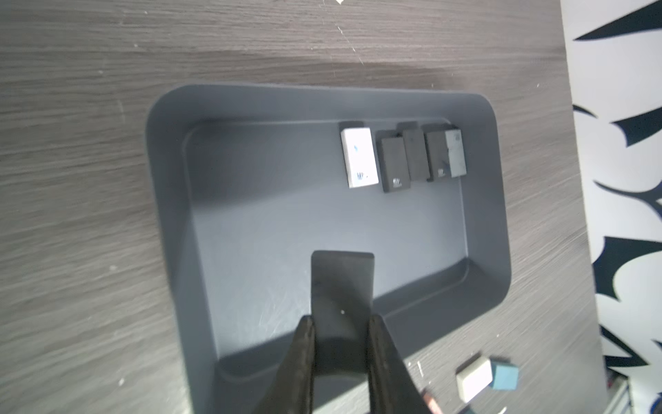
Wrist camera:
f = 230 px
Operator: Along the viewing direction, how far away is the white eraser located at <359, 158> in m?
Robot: 0.191 m
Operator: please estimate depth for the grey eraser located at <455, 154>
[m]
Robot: 0.241 m
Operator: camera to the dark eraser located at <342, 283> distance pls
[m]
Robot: 0.085 m
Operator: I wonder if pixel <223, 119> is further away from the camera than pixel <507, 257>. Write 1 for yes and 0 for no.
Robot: 0
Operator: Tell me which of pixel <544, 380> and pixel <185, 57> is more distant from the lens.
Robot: pixel <544, 380>
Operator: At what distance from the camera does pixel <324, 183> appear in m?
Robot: 0.189 m
